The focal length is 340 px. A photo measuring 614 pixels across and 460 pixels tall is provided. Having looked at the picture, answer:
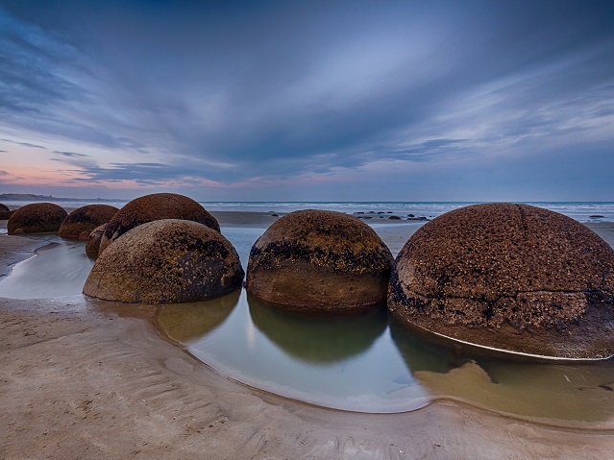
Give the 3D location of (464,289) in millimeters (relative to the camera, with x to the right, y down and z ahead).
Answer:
(1711, 650, 3730)

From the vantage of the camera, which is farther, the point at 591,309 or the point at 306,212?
the point at 306,212

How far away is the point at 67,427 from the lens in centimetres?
202

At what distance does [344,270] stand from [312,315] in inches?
30.2

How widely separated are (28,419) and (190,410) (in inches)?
38.1

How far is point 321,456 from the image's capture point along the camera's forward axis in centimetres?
195

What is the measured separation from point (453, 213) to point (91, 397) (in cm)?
430

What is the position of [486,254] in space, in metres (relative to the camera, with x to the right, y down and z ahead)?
(1.97, 0.27, 3.78)

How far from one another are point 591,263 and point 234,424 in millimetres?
3782

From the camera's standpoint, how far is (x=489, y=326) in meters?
3.58

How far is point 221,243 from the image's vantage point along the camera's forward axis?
563 cm

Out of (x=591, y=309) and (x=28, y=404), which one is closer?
(x=28, y=404)

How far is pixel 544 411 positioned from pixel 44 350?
420 centimetres

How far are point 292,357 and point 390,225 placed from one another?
53.0 feet

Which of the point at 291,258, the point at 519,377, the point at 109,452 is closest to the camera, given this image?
the point at 109,452

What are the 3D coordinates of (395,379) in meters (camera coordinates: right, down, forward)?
(0.79, 1.34, 3.04)

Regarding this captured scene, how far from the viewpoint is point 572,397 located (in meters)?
2.73

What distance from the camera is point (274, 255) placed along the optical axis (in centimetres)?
506

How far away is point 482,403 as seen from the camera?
2.62 m

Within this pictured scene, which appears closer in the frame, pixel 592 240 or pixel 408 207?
pixel 592 240

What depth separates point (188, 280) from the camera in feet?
16.2

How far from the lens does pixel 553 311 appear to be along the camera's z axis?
3390mm

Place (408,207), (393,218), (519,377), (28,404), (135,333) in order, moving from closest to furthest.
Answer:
(28,404) → (519,377) → (135,333) → (393,218) → (408,207)
